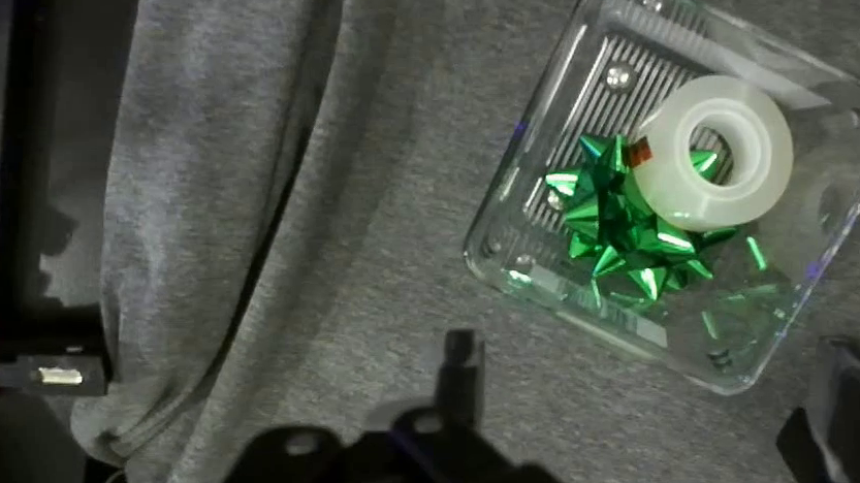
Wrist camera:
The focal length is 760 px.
(1) If the white tape roll slid sideways at a constant speed, which way, right or left, would get it out of the photo later?
Solution: Left.
(2) If the robot kept only the left half of the image, would the white tape roll still be visible?
Solution: No.
